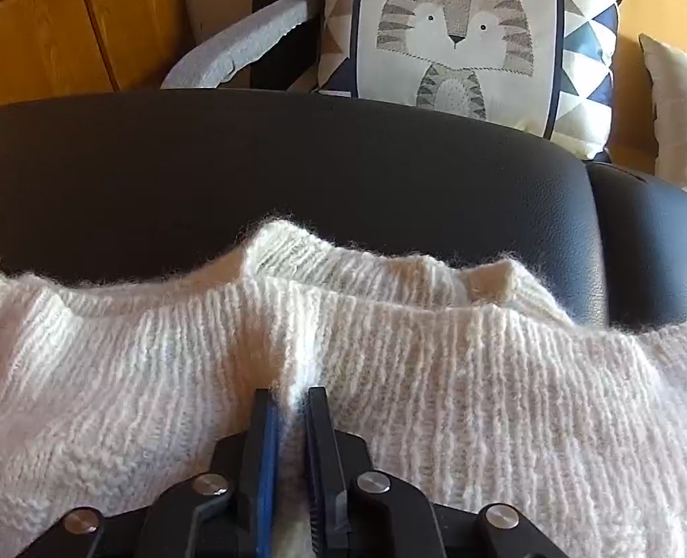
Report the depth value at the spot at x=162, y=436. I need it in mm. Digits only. 102
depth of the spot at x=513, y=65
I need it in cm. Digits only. 54.4
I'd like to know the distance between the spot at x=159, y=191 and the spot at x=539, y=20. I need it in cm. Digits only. 60.8
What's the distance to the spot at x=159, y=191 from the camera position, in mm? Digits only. 240
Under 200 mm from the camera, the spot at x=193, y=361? Yes
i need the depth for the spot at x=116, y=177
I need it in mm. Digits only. 256
